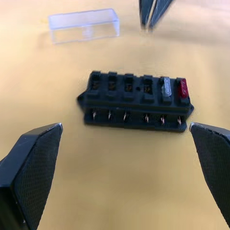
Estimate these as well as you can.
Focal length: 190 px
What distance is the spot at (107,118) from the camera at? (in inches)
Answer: 6.6 inches.
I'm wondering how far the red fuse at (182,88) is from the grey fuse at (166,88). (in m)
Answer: 0.014 metres.
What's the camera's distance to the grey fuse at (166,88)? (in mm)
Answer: 166 millimetres.
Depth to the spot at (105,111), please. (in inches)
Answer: 6.6 inches.
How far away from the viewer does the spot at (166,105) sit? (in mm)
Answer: 162 millimetres.
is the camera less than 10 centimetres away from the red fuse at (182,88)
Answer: Nope.
